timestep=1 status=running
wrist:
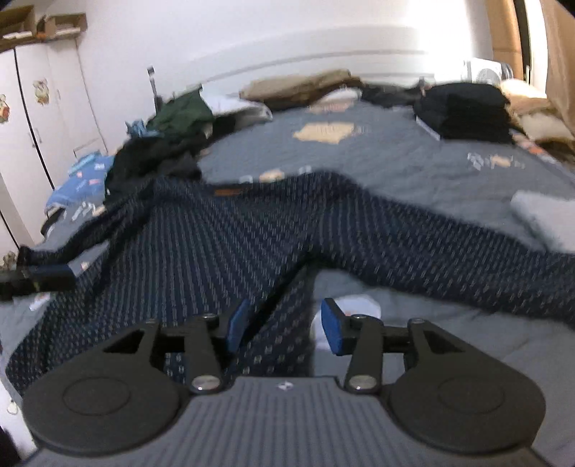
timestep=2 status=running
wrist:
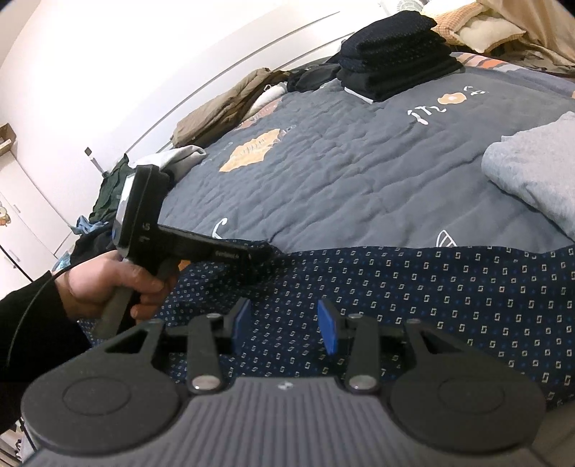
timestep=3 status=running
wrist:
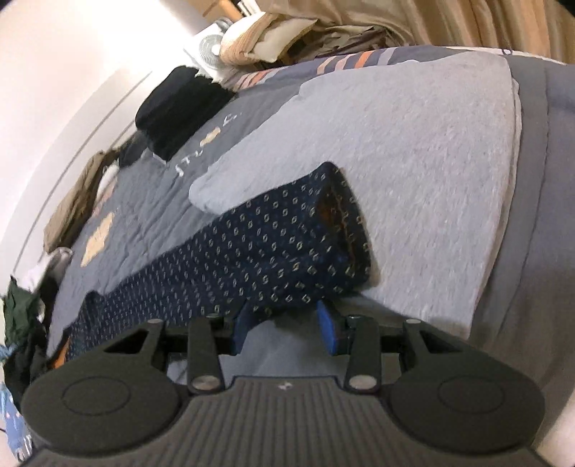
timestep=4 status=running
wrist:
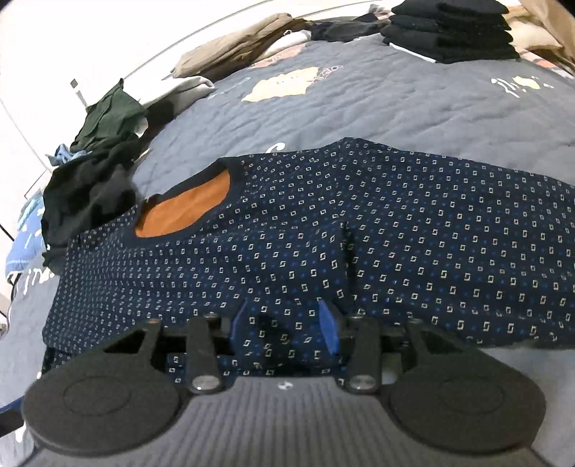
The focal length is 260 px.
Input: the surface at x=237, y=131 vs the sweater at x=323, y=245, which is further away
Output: surface at x=237, y=131
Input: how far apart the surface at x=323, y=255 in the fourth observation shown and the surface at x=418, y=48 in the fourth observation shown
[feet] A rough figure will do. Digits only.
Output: 2
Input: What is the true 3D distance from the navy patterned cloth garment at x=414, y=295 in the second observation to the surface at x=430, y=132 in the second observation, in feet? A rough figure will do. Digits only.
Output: 1
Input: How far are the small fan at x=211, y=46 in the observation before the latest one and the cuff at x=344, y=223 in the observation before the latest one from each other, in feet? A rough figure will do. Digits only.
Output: 5
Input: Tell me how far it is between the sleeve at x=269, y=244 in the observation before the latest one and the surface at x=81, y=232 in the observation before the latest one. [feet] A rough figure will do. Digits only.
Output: 4
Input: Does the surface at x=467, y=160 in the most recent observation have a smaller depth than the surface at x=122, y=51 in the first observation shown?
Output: yes
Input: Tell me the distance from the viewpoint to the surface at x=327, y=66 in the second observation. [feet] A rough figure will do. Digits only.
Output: 3
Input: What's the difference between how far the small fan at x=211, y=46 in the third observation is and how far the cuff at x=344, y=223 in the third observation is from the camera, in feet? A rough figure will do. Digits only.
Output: 4
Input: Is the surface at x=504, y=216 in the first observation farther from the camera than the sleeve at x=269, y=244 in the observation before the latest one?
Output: yes
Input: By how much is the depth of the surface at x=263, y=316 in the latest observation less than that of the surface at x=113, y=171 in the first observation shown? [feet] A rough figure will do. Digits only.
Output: 2
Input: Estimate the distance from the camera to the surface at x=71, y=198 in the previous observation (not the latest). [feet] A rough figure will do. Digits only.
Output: 4
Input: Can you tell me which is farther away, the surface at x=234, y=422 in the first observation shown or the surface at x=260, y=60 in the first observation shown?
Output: surface at x=260, y=60 in the first observation shown
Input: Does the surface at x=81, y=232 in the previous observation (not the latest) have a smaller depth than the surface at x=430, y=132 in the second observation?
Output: no
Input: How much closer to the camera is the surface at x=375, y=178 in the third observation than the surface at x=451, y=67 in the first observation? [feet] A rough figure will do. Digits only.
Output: 4
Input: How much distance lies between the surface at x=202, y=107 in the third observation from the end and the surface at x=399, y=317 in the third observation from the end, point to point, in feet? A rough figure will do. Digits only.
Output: 5
